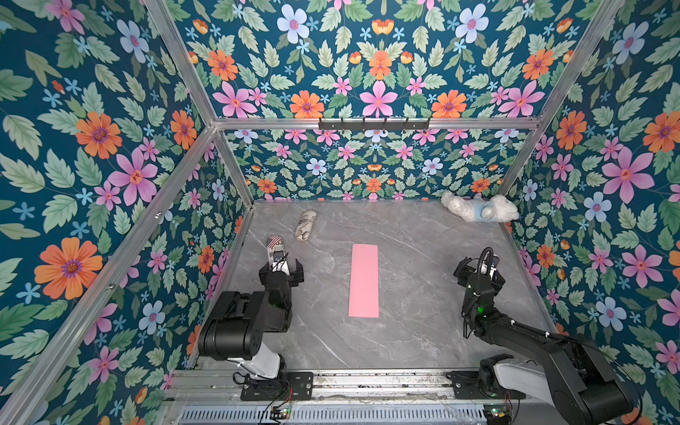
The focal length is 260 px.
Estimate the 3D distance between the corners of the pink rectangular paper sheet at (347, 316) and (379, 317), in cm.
10.7
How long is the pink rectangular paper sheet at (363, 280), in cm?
29.7
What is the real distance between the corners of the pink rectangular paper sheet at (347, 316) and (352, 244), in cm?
29.2
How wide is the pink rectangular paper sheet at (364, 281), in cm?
10.8
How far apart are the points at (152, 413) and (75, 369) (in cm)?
29.0
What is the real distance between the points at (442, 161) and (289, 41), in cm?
70.7
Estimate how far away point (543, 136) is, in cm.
96.6
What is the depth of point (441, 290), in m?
0.943
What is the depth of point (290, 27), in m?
0.733
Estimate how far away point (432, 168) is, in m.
1.133
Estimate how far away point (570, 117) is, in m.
0.847
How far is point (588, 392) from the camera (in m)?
0.419
